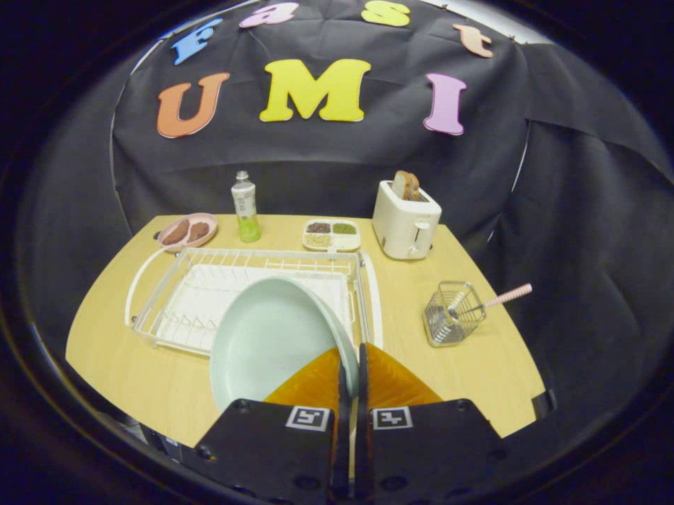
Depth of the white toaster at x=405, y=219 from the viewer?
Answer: 498 millimetres
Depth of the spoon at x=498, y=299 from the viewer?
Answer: 270 millimetres
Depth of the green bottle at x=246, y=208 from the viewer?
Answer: 526 millimetres
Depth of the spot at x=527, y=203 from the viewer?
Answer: 637 millimetres
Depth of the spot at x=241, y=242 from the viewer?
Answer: 594 millimetres
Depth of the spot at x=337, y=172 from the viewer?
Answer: 722 millimetres
